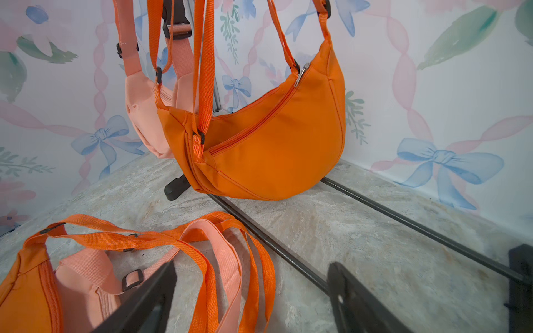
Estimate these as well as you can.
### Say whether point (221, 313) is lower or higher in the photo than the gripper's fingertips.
lower

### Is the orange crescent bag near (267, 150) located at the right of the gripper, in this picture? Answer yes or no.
yes

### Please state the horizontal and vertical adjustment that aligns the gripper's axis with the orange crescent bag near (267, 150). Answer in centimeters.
2.0 right; 3.7 down

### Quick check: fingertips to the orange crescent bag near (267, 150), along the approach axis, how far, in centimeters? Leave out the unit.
24.8

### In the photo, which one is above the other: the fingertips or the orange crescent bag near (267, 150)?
the orange crescent bag near (267, 150)

